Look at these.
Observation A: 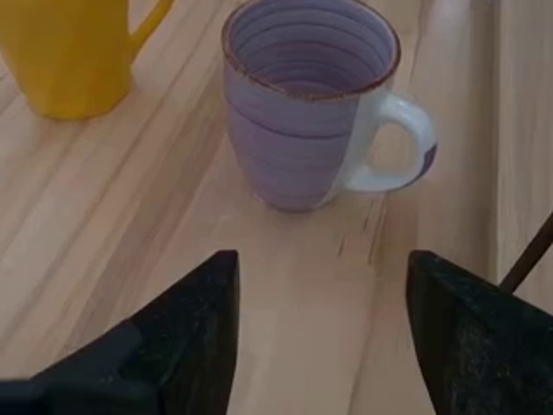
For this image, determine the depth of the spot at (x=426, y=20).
In this image, the depth of the spot at (x=426, y=20) is roughly 0.457 meters.
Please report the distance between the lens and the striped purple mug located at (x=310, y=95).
Along the camera's viewing axis, the striped purple mug located at (x=310, y=95) is 0.244 meters out.
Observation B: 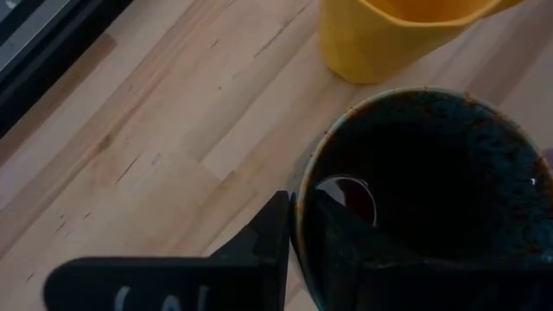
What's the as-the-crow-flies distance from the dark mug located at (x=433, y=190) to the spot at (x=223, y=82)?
The segment joining the dark mug located at (x=433, y=190) and the spot at (x=223, y=82) has a length of 0.159 meters.
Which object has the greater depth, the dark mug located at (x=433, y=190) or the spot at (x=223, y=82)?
From the camera's viewpoint, the farther of the dark mug located at (x=433, y=190) and the spot at (x=223, y=82) is the spot at (x=223, y=82).
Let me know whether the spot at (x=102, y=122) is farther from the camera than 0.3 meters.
No.
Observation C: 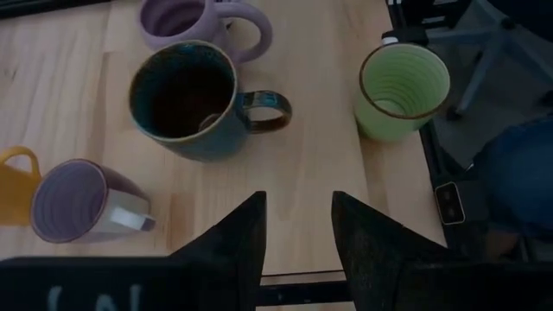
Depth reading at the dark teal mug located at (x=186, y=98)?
The distance from the camera to the dark teal mug located at (x=186, y=98) is 0.295 meters.
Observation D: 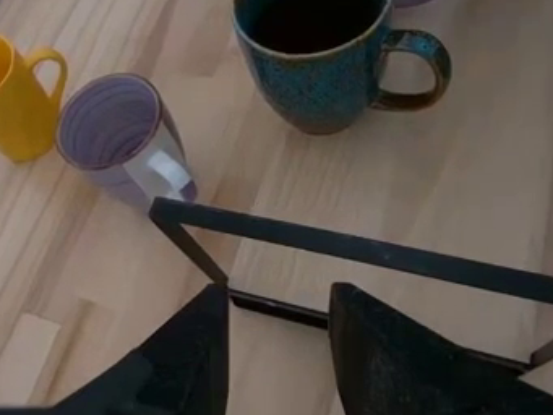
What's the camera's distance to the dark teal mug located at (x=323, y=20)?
The scene depth at the dark teal mug located at (x=323, y=20) is 0.377 meters.
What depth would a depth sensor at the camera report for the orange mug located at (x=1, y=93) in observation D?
The camera is separated from the orange mug located at (x=1, y=93) in observation D by 0.433 meters.
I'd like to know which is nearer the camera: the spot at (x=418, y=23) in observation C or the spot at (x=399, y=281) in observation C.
Of the spot at (x=418, y=23) in observation C and the spot at (x=399, y=281) in observation C, nearest the camera position is the spot at (x=399, y=281) in observation C.
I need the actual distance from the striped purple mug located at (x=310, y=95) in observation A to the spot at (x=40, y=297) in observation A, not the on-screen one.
The real-world distance between the striped purple mug located at (x=310, y=95) in observation A and the spot at (x=40, y=297) in observation A is approximately 0.171 meters.
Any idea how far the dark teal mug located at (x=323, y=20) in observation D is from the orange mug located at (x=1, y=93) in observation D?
distance from the dark teal mug located at (x=323, y=20) in observation D to the orange mug located at (x=1, y=93) in observation D is roughly 0.277 meters
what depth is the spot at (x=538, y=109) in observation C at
From where the picture was taken, the spot at (x=538, y=109) in observation C is about 1.141 meters away.
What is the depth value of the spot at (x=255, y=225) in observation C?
The scene depth at the spot at (x=255, y=225) in observation C is 0.076 meters.
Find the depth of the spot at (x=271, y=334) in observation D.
The distance from the camera to the spot at (x=271, y=334) in observation D is 0.402 meters.
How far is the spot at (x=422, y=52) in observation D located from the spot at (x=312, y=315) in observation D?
The direct distance between the spot at (x=422, y=52) in observation D and the spot at (x=312, y=315) in observation D works out to 0.187 meters.
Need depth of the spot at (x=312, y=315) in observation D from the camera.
The range from the camera to the spot at (x=312, y=315) in observation D is 0.375 meters.
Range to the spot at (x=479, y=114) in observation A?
The spot at (x=479, y=114) in observation A has a depth from the camera of 0.391 meters.
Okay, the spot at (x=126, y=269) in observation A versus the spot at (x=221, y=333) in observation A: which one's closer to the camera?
Of the spot at (x=221, y=333) in observation A and the spot at (x=126, y=269) in observation A, the one nearer the lens is the spot at (x=221, y=333) in observation A.
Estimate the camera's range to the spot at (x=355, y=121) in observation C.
Along the camera's viewing axis, the spot at (x=355, y=121) in observation C is 0.341 meters out.
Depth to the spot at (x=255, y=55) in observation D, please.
The spot at (x=255, y=55) in observation D is at a depth of 0.330 meters.
